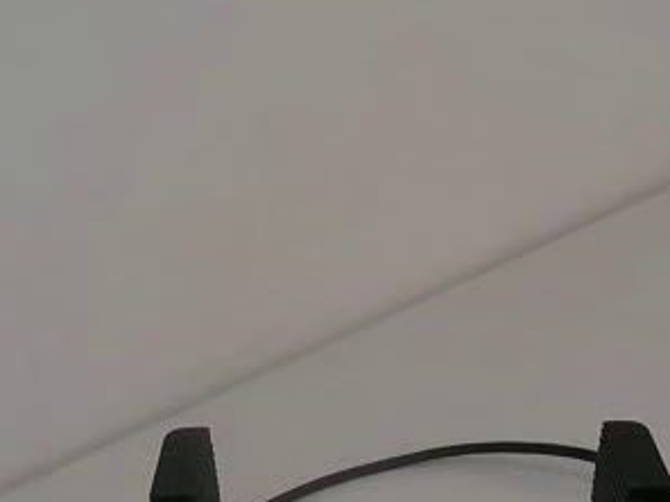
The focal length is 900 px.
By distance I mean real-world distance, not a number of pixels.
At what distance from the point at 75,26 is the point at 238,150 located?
0.090 m

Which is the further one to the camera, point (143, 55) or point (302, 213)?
point (302, 213)

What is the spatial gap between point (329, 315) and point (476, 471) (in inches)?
6.26

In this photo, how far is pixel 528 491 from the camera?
326mm

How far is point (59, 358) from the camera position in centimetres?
41.6

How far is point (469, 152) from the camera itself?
50.3cm

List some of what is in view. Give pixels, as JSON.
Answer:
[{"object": "cable", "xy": [313, 489]}]

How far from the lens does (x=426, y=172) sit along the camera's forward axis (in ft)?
1.615

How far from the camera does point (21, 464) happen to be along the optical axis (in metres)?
0.417

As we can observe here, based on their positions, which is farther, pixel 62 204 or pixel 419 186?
pixel 419 186

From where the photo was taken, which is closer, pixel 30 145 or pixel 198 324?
pixel 30 145

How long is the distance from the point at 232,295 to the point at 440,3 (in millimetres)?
184

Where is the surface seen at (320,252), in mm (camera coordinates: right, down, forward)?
(-7, 1, 470)

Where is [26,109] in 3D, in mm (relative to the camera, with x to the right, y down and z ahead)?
(-128, -58, 387)

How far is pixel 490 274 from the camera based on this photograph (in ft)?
1.647

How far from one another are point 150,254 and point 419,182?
153mm

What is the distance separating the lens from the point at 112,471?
40.0 cm

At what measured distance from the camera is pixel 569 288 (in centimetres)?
47.2
